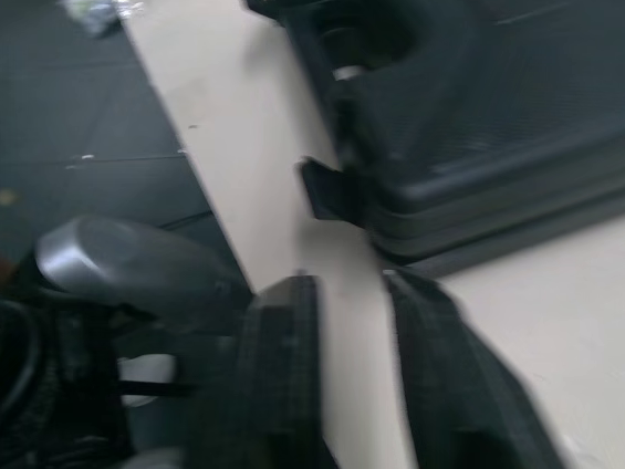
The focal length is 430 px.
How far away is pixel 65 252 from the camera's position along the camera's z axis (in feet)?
1.200

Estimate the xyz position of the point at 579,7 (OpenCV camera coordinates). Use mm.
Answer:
(97, -83, 156)

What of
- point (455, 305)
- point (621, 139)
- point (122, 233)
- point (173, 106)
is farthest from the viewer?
point (122, 233)

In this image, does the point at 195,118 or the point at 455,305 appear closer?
the point at 455,305

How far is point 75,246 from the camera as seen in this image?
1.216ft

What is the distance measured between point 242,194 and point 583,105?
0.501 ft

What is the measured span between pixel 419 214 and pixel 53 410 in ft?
0.947

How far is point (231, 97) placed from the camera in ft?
0.880

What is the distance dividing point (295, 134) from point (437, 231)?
0.390 feet

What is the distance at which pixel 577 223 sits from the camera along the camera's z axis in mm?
169

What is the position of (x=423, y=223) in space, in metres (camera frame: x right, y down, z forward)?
(0.036, -0.004, 0.142)

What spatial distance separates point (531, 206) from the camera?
0.495ft

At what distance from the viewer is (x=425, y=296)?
0.079 metres

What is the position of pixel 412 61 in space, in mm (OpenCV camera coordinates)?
(36, -63, 157)

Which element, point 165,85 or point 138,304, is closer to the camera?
point 165,85

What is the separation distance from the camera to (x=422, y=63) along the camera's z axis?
0.156 m

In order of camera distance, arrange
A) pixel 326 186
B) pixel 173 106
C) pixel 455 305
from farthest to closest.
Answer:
1. pixel 173 106
2. pixel 326 186
3. pixel 455 305

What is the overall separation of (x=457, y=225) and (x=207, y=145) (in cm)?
15.8

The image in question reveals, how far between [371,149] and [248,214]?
89mm

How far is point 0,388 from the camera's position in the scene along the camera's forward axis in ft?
0.887

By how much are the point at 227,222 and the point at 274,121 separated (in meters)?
0.071

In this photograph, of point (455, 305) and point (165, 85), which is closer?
point (455, 305)

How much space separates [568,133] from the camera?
134mm
